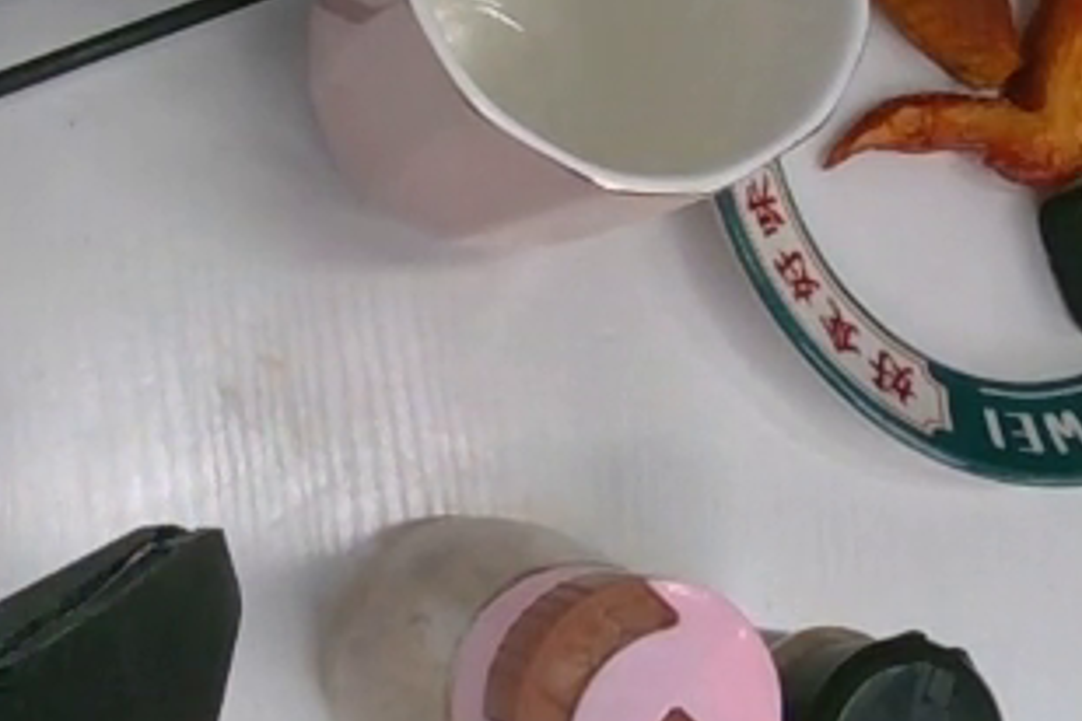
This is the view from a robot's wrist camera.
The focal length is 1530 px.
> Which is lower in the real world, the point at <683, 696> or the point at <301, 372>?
The point at <301, 372>
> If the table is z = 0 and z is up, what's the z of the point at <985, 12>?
Around 0.7 inches
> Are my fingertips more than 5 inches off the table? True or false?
True
